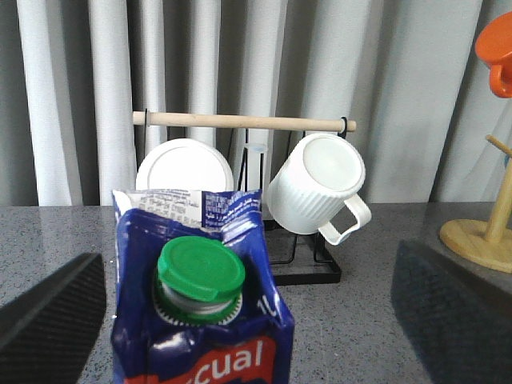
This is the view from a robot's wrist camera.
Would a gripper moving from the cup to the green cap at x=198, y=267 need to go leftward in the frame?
Yes
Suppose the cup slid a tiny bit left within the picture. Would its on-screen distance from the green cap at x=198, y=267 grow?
No
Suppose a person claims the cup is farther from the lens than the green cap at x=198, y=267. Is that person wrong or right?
Right
